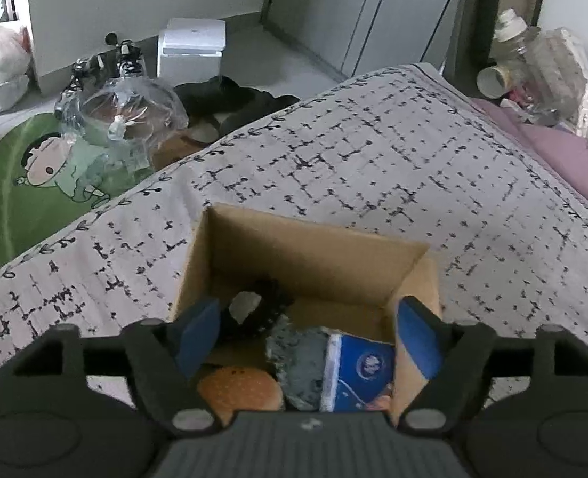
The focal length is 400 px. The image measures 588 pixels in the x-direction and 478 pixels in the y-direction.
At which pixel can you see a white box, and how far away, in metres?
(192, 48), 1.016 metres

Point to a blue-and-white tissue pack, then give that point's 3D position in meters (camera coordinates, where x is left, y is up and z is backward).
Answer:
[360, 371], at (-0.042, -0.085, -0.244)

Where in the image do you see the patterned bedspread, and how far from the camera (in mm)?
[368,152], 415 mm

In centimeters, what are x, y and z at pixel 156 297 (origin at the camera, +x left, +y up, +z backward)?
(10.6, -4.6, -29.2)

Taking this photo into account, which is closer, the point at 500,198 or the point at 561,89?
the point at 500,198

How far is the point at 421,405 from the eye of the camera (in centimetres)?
6.5

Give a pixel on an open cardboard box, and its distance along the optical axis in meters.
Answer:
[309, 259], 0.268 meters

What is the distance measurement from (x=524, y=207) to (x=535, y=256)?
0.07 meters

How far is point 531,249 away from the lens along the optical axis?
383 millimetres

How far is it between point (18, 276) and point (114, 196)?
631 millimetres

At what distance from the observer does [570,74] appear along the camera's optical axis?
0.52 metres

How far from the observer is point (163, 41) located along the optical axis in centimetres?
101.8

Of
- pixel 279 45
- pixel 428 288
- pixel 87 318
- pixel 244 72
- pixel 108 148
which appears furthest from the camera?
pixel 279 45

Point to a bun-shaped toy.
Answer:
(240,392)

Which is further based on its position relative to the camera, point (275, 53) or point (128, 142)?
point (275, 53)

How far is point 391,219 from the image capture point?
37.7 cm

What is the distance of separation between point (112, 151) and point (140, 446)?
962mm

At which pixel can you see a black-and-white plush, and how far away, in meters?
(256, 307), 0.269 meters

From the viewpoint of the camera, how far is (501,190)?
1.390ft

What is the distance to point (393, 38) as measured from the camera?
106.9cm

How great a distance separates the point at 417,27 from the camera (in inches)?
39.03

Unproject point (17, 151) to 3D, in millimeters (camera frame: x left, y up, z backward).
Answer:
(731, 213, -844)

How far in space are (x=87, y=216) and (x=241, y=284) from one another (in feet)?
0.51
